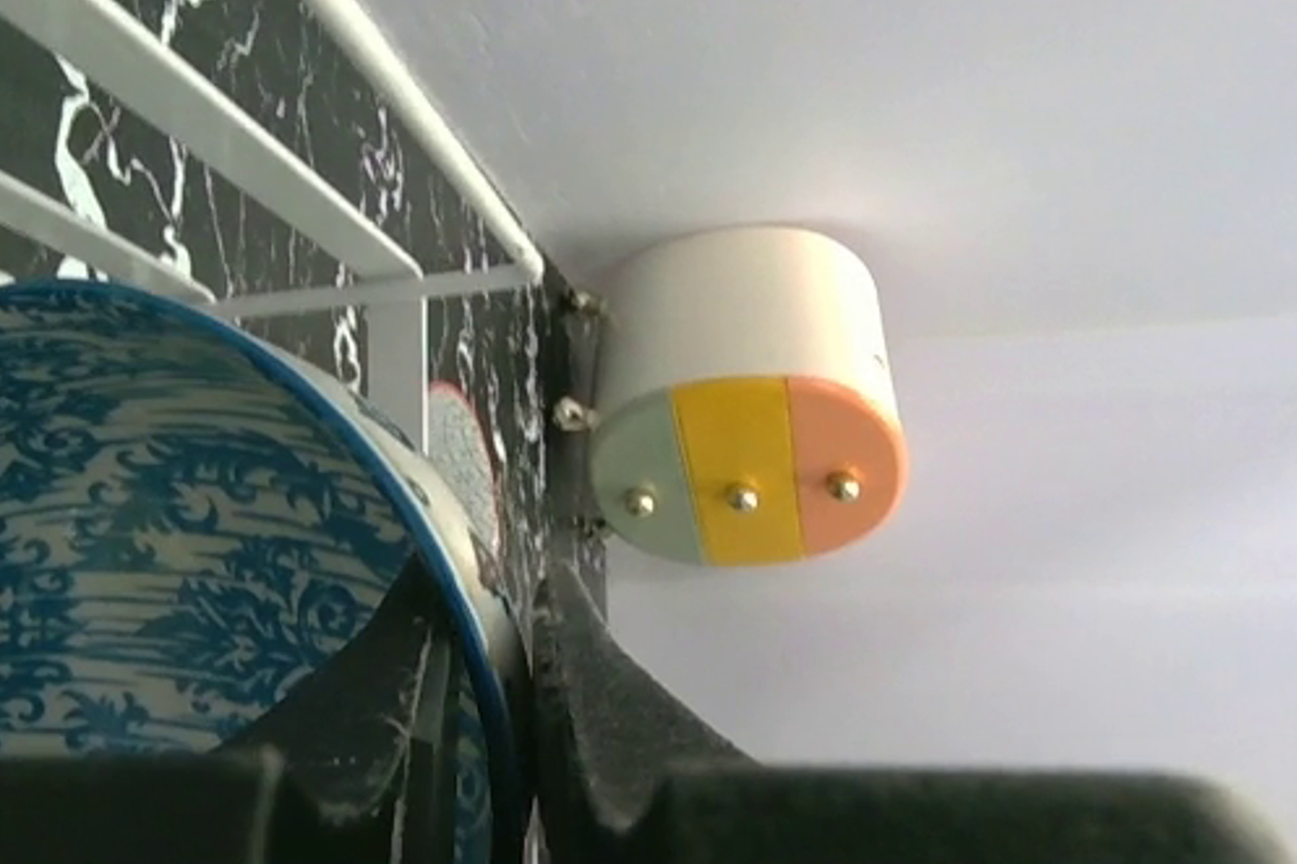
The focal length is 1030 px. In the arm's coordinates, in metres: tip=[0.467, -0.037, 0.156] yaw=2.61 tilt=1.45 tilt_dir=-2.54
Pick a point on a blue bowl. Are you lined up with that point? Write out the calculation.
Blue bowl: pixel (90, 525)
Spot straight below the gripper: (288, 584)
Offset right in the picture: about -0.008 m
Offset up in the picture: about 0.009 m
Picture right, in the arm's axes = (cos(yaw), sin(yaw)) = (cos(2.61), sin(2.61)) = (-0.862, 0.507)
Picture up, in the arm's axes = (-sin(yaw), cos(yaw)) = (-0.507, -0.862)
Move = offset right * picture right + offset up * picture up = -0.008 * (-0.862, 0.507) + 0.009 * (-0.507, -0.862) = (0.002, -0.012) m
New position = tip + move = (0.467, -0.037) + (0.002, -0.012) = (0.469, -0.049) m
Length of the move = sqrt(0.002^2 + (-0.012)^2) = 0.012 m
Lined up (within 0.02 m)? 0.012 < 0.02, so yes
